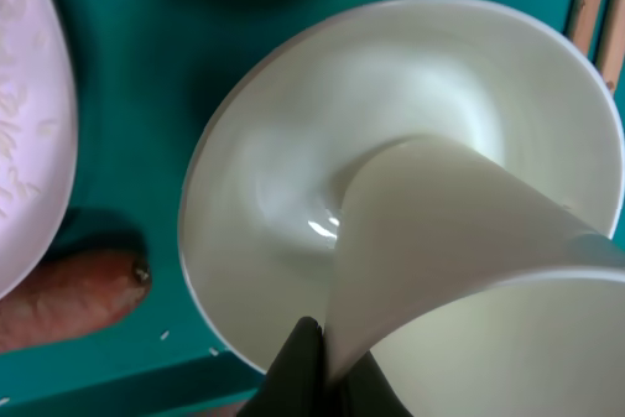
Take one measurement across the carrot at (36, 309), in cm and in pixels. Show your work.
True size ~ 2.4 cm
Endpoints: (27, 276), (45, 343)
Size in the image = sqrt((45 - 27)**2 + (343 - 276)**2) = 69 px
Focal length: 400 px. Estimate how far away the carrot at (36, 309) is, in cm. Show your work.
Distance = focal length * true size / size in the image = 400 * 2.4 / 69 = 13.9 cm
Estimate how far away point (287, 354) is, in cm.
7.3
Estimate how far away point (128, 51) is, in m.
0.122
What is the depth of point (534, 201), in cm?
9.2
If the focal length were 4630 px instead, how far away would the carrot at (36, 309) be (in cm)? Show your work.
Distance = focal length * true size / size in the image = 4630 * 2.4 / 69 = 161.0 cm
